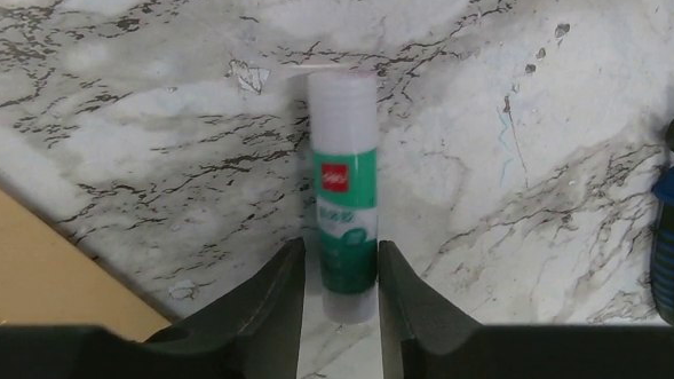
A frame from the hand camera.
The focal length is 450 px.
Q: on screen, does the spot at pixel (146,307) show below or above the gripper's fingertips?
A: below
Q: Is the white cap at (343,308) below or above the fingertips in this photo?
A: below
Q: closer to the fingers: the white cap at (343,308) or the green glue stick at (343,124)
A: the white cap
